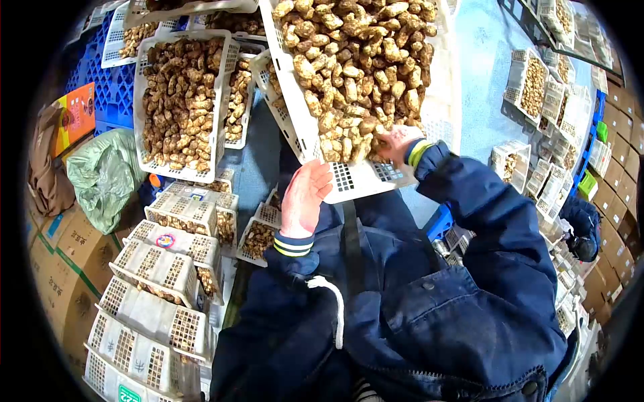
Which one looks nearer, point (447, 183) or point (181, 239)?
point (447, 183)

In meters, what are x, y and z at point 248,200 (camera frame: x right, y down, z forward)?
(-0.530, -0.001, 1.150)

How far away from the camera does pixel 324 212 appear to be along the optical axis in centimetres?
59.1

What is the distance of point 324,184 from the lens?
392 mm

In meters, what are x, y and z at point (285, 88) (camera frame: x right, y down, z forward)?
(-0.094, -0.204, 0.326)

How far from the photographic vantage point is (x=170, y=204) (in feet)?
2.19

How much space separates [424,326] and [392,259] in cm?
23.8

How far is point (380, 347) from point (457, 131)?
45.0 cm

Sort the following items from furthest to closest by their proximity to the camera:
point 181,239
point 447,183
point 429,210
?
point 429,210
point 181,239
point 447,183

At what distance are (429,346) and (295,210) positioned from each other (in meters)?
0.27

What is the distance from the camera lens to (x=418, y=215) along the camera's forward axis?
4.845 ft

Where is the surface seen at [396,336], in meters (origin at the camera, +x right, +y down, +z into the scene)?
(0.060, 0.136, 0.169)

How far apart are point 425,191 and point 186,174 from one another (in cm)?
70.0

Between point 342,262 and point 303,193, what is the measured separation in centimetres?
16.8

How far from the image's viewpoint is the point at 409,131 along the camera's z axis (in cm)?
40.9

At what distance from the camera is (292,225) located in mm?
332

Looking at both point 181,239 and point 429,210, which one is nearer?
point 181,239

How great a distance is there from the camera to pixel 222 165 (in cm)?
103.7

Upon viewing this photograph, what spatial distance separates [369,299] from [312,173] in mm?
248

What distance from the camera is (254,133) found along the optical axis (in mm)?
986

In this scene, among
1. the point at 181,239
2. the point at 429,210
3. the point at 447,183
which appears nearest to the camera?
the point at 447,183

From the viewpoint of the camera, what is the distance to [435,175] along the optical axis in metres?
0.34
